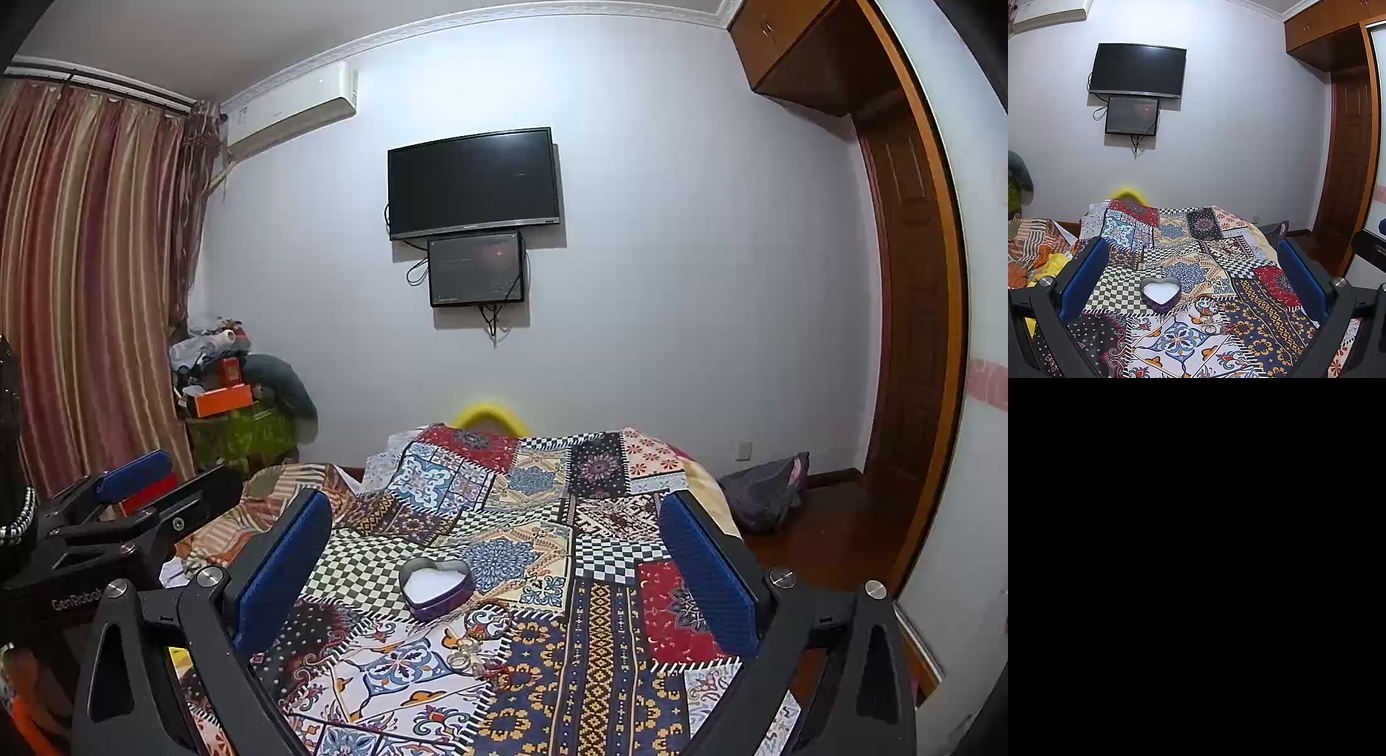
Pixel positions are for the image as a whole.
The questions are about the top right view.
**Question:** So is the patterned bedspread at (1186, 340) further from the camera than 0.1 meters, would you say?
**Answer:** yes

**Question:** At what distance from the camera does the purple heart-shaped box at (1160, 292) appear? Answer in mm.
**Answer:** Approximately 424 millimeters.

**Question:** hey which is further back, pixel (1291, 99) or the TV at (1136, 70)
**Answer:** Pixel (1291, 99) is further away.

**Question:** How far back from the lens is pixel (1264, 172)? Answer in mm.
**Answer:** Looks like 1844 millimeters.

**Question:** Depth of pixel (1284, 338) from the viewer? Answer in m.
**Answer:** Around 0.27 meters.

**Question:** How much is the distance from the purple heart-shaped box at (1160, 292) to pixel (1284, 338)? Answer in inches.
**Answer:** I get 12 inches.

